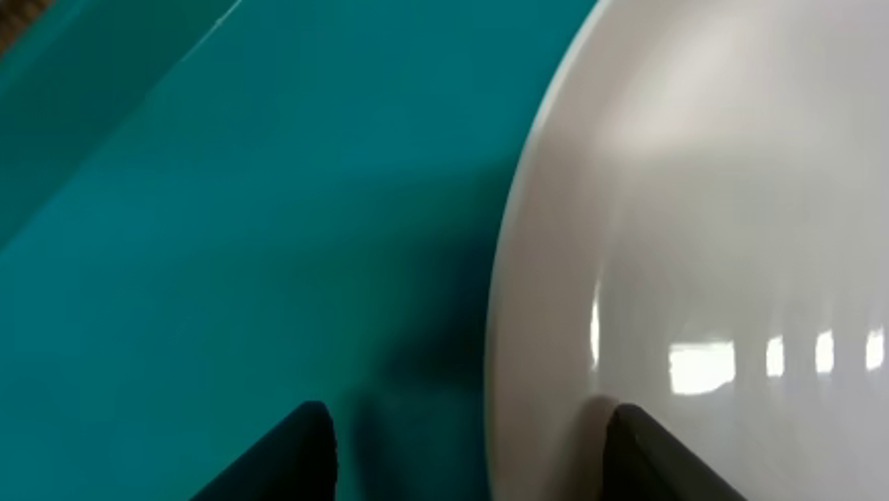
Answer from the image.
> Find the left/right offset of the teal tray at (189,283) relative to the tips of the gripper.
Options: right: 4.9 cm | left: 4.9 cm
left: 4.9 cm
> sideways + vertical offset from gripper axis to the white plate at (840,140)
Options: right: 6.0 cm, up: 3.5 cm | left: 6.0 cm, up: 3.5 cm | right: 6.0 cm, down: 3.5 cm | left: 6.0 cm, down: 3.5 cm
right: 6.0 cm, up: 3.5 cm
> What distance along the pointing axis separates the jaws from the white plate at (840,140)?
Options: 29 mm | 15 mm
29 mm
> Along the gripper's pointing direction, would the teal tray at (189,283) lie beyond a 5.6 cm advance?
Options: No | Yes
No
